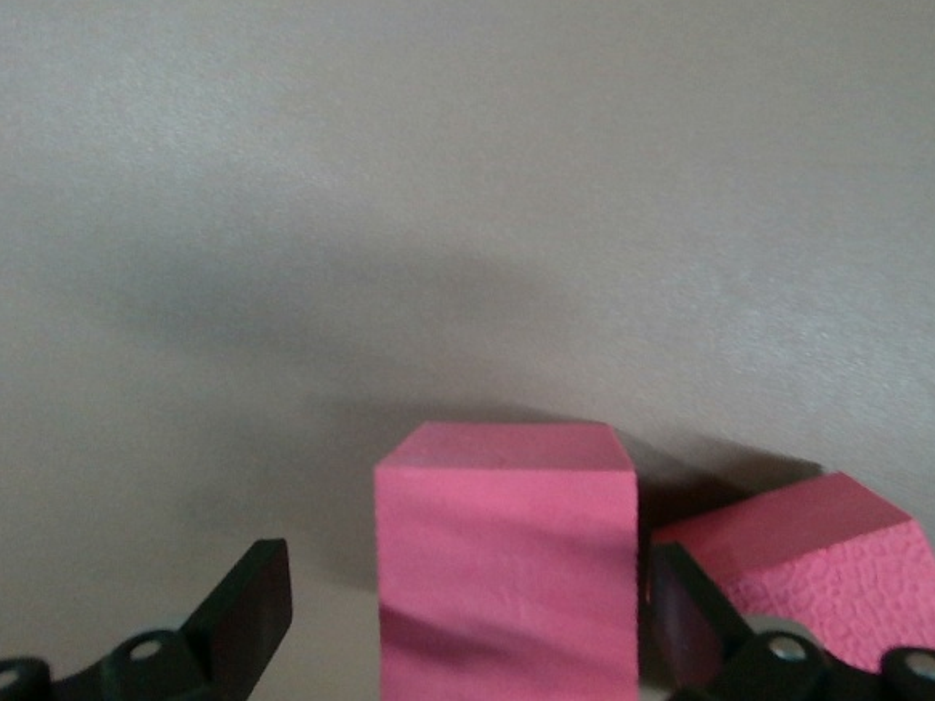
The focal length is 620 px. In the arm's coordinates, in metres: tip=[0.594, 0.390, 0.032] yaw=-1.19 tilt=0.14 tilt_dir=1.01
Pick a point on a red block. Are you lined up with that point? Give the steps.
Red block: at (507, 565)
Going straight down, the gripper lands at: (472, 544)
Gap right in the image ≈ 0.011 m
Gap up in the image ≈ 0.005 m (as if seen from straight overhead; perspective puts the point's pixel below the landing spot)
Image right, in the arm's axes = (cos(yaw), sin(yaw)) = (cos(-1.19), sin(-1.19)) = (0.372, -0.928)
Image up, in the arm's axes = (-sin(yaw), cos(yaw)) = (0.928, 0.372)
Move = gap right × image right + gap up × image up = 0.011 × (0.372, -0.928) + 0.005 × (0.928, 0.372) = (0.009, -0.008) m
Target = tip + move = (0.594, 0.390) + (0.009, -0.008) = (0.603, 0.382) m
Distance to move = √(0.009² + (-0.008)²) = 0.012 m
Lined up (within 0.02 m)? 0.012 < 0.02, so yes
